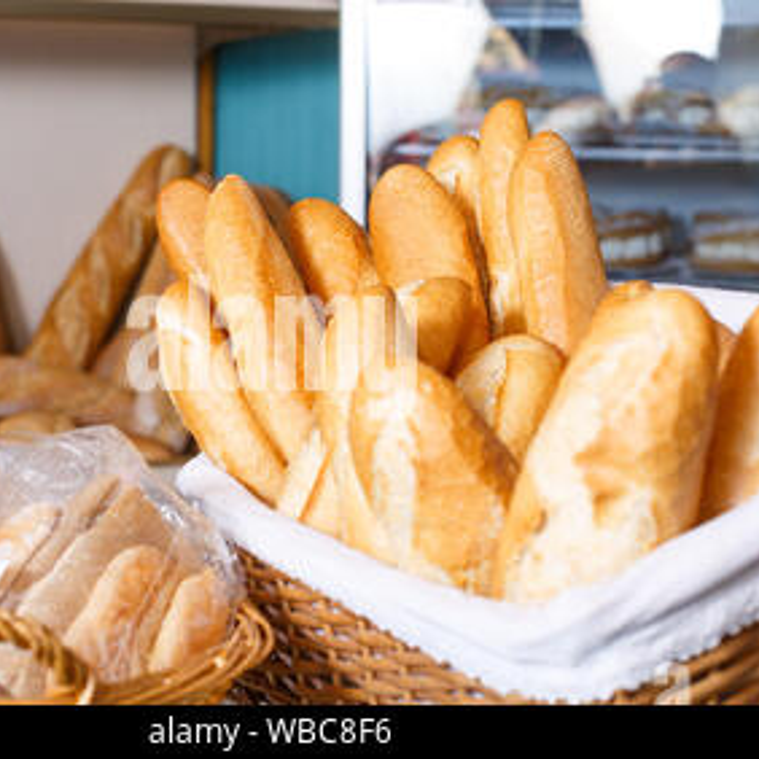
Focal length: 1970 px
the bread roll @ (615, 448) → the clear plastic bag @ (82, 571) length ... 33.8 cm
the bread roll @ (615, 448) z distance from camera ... 110.2 cm
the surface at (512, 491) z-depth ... 116.3 cm
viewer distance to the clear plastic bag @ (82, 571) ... 121.3 cm
